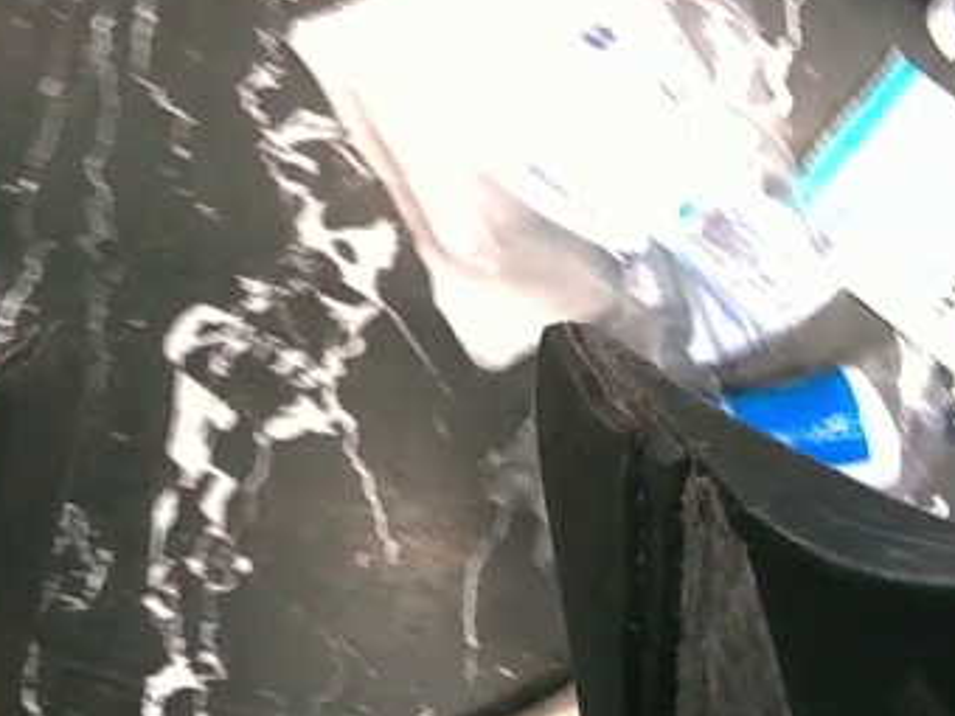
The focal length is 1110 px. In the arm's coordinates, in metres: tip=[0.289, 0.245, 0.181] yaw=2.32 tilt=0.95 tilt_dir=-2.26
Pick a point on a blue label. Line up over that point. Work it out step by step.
Blue label: pixel (810, 416)
Going straight down, the gripper lands at: (425, 311)
Gap right in the picture ≈ 0.097 m
Gap up in the picture ≈ -0.025 m
Picture right, in the arm's axes = (cos(yaw), sin(yaw)) = (cos(2.32), sin(2.32)) = (-0.681, 0.732)
Picture up, in the arm's axes = (-sin(yaw), cos(yaw)) = (-0.732, -0.681)
Move = gap right × picture right + gap up × picture up = 0.097 × (-0.681, 0.732) + (-0.025) × (-0.732, -0.681) = (-0.048, 0.088) m
Target = tip + move = (0.289, 0.245) + (-0.048, 0.088) = (0.241, 0.333) m
Distance to move = √((-0.048)² + 0.088²) = 0.100 m
Lined up before moving (within 0.02 m)? 0.100 ≥ 0.02, so no
